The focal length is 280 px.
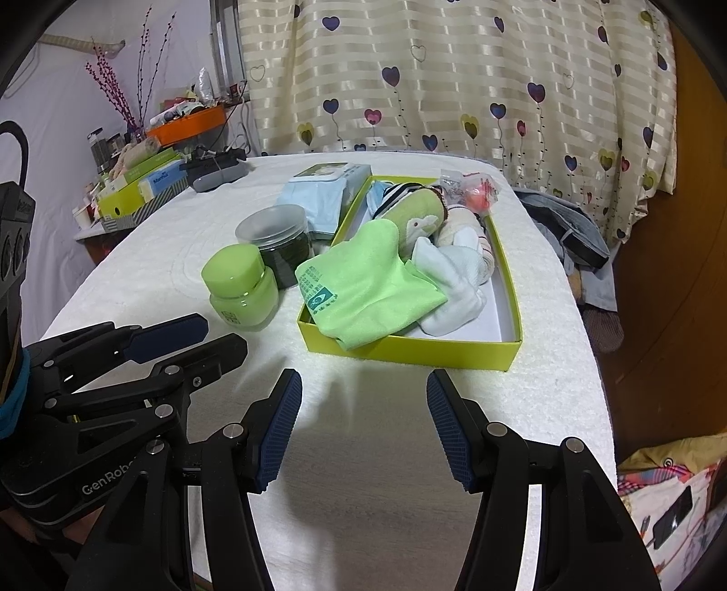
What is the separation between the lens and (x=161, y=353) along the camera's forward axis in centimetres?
13.2

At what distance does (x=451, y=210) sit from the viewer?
0.244m

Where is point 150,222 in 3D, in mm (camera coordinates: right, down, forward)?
(-465, -181, 466)

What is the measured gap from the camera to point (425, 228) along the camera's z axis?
215mm

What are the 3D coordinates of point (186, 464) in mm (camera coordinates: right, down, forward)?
(-52, 47, 61)

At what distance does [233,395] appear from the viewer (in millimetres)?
183

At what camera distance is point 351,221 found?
29.4 centimetres

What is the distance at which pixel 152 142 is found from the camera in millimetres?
573

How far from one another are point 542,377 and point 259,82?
86.1 centimetres

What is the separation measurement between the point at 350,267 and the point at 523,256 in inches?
8.13

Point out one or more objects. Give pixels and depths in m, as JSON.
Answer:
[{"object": "crumpled green cloth", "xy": [364, 291], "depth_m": 0.187}, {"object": "yellow-green box", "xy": [409, 353], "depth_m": 0.182}, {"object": "green slipper", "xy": [416, 214], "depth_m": 0.208}]

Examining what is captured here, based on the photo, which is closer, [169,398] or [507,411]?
[169,398]

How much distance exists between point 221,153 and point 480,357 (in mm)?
668

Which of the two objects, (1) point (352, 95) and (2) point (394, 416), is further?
(1) point (352, 95)

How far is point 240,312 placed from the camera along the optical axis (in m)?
0.207

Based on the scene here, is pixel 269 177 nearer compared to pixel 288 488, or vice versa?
pixel 288 488

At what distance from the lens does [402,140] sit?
731mm

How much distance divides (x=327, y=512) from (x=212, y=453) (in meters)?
0.100
